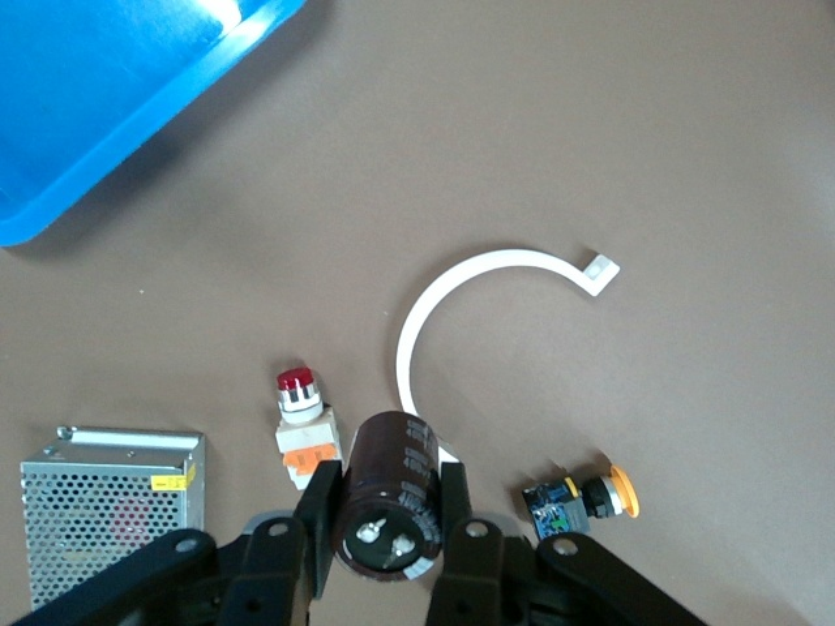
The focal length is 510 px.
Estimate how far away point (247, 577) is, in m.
0.095
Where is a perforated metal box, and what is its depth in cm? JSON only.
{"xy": [111, 501], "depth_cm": 32.3}
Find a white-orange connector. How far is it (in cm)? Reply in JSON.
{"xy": [302, 428], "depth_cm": 33.3}
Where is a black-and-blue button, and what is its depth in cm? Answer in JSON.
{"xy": [582, 496], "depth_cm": 38.4}
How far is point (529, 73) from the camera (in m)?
0.326
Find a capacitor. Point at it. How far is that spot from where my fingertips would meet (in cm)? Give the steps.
Where the fingertips would meet: at (389, 509), depth ≈ 16.4 cm
Capacitor: at (388, 493), depth ≈ 13.4 cm
Forward = object depth - fingertip depth = 13.4 - 16.4 = -3.0 cm
Right of the fingertips ≈ 0.1 cm
Down from the fingertips ≈ -1.6 cm
Straight-line distance = √(forward² + right² + down²) = √((-3.0)² + 0.1² + (-1.6)²) = 3.4 cm
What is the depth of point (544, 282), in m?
0.358
